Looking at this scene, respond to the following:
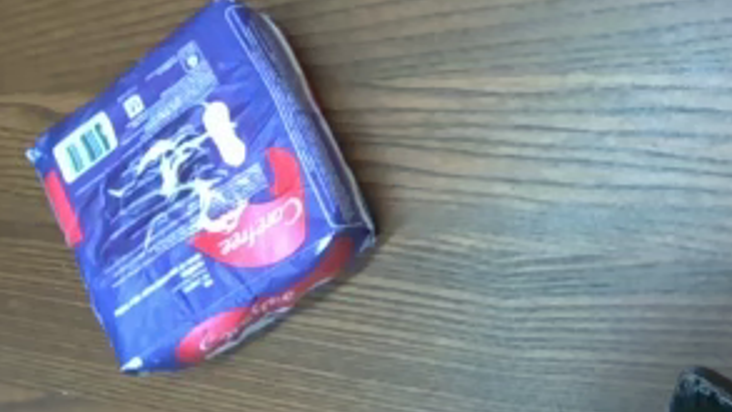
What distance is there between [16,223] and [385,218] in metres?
0.22

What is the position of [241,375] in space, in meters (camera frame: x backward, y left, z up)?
(-0.393, 0.060, -0.080)

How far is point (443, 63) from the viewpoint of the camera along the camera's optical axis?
1.175 feet

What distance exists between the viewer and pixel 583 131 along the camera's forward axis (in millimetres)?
337

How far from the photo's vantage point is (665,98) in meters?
0.33

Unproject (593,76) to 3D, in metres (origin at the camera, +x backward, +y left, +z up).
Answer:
(-0.336, -0.091, 0.053)

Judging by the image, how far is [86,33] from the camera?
16.95 inches

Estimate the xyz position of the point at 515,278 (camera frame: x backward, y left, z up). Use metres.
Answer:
(-0.348, -0.060, -0.029)

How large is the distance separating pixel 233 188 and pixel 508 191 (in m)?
0.11

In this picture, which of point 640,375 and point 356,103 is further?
point 356,103

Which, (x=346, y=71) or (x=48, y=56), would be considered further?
(x=48, y=56)

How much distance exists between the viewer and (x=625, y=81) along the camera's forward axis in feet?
1.09

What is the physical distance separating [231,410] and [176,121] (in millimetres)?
146

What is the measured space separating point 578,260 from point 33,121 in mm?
301

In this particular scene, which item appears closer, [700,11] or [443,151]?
[700,11]

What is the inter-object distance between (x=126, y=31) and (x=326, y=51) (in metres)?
0.12

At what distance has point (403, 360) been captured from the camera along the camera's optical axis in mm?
364

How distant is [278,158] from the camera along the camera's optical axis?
0.32m

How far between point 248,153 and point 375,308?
0.09 meters

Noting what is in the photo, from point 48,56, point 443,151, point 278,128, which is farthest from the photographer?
point 48,56

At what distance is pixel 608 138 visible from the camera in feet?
1.10

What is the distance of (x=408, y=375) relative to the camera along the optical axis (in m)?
0.36

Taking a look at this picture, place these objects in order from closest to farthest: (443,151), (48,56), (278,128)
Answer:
1. (278,128)
2. (443,151)
3. (48,56)
